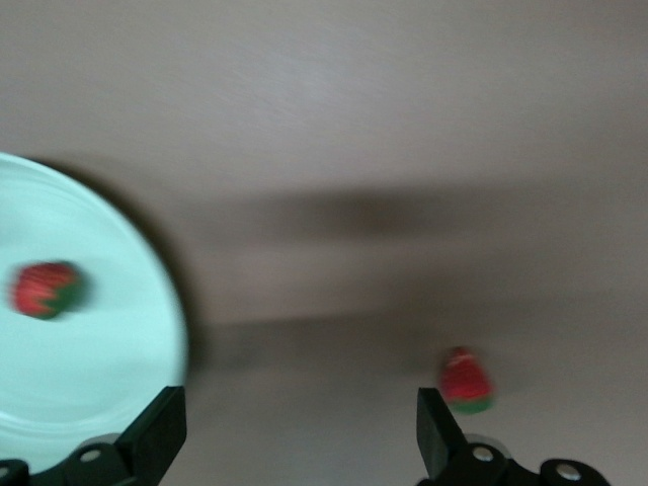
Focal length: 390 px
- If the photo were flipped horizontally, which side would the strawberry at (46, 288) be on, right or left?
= right
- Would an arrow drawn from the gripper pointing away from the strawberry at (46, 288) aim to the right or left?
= right
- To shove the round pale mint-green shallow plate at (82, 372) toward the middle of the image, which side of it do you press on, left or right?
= left
